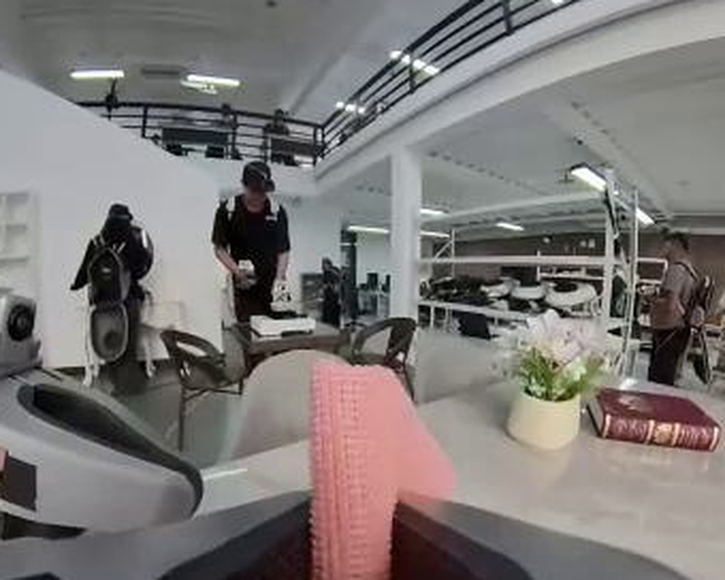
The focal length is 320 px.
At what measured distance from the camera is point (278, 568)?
0.06m

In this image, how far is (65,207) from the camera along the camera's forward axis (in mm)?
2236

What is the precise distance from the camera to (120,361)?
8.249 feet

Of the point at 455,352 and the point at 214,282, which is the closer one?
the point at 455,352

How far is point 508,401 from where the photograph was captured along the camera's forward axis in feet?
2.05

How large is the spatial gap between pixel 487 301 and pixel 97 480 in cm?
277.8

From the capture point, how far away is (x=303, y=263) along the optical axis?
214.22 inches

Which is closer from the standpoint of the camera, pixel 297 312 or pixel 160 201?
pixel 297 312

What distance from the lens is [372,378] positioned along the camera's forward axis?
0.09 m

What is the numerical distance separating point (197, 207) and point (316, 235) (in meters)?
2.50

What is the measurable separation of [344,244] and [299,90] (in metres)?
2.74

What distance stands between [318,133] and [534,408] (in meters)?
5.71

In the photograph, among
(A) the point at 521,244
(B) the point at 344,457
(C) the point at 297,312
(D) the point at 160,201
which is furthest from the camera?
(A) the point at 521,244

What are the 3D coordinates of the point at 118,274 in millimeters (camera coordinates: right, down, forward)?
(-2141, -189, 2435)

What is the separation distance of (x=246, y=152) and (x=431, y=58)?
319.2 centimetres

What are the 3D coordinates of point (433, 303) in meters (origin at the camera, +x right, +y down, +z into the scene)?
(0.696, 0.129, 3.091)

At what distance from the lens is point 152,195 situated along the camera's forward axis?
9.408ft

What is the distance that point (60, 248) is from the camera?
2222mm

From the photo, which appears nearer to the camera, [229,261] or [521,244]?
[229,261]

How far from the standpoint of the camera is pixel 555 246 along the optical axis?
18.581 feet

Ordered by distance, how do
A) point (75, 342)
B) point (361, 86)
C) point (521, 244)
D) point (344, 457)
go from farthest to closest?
point (521, 244) → point (361, 86) → point (75, 342) → point (344, 457)

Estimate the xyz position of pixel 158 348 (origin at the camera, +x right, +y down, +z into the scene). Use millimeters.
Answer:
(-2063, 555, 2882)

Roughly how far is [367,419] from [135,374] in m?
3.38
